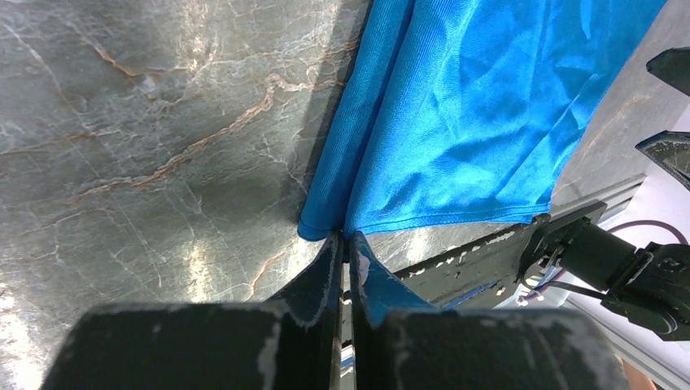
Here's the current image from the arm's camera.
Input: From the camera, how far is pixel (417, 223)?
Options: 4.1 inches | 7.4 inches | 13.5 inches | 24.5 inches
Output: 7.4 inches
Input: how far apart pixel (351, 16) and pixel (417, 223)
Options: 4.4 inches | 0.9 inches | 1.5 inches | 2.5 inches
Output: 4.4 inches
Input: What's the camera's distance to pixel (530, 299)?
Options: 28.6 inches | 11.9 inches | 18.4 inches
Output: 18.4 inches
Input: Work out whether pixel (351, 16) or pixel (595, 362) is the more distant one.
Options: pixel (595, 362) | pixel (351, 16)
Output: pixel (351, 16)
